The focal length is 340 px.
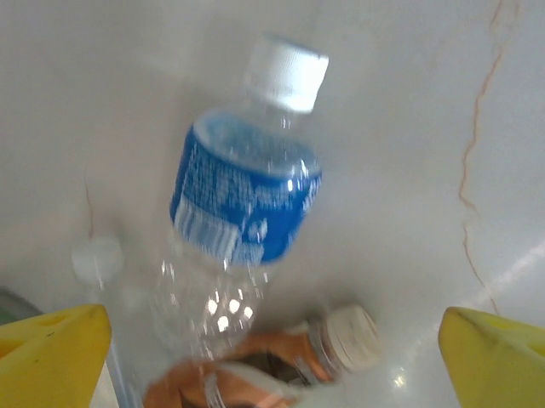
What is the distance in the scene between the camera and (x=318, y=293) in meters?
0.205

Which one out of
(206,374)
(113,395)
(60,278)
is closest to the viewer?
(206,374)

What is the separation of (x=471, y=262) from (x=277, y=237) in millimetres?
104

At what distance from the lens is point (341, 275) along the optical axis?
0.195 meters

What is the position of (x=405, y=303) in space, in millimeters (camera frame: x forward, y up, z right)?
(188, -56, 76)

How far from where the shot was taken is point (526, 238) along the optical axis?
0.506ft

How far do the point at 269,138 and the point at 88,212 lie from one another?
0.184m

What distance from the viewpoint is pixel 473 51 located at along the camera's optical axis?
136 mm

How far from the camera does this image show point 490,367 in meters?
0.075

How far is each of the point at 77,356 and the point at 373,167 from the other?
0.142 m

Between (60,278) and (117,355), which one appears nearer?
(117,355)

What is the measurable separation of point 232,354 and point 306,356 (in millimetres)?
49

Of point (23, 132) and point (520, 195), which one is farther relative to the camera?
point (23, 132)

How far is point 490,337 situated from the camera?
0.244 ft

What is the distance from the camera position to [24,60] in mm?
220

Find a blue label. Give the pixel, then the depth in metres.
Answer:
(247, 204), 0.127 metres

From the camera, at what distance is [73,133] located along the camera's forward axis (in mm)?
227

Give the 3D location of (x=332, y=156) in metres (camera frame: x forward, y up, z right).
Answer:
(0.172, 0.024, 0.032)
